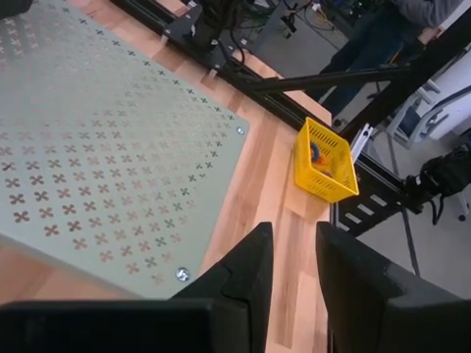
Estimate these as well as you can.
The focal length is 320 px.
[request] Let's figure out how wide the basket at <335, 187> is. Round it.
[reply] 5 inches
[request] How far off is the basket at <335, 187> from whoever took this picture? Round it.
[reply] 22 inches
